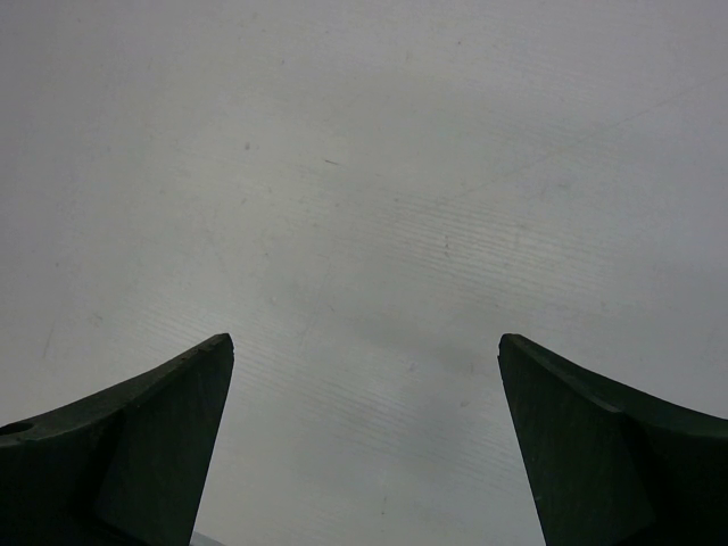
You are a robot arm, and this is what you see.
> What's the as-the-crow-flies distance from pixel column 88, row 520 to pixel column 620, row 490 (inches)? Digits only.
3.6
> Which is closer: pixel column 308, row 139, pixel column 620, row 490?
pixel column 620, row 490
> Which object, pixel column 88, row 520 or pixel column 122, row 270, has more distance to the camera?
pixel column 122, row 270
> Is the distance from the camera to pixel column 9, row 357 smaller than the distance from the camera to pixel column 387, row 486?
no
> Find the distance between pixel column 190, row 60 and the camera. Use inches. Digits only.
12.8
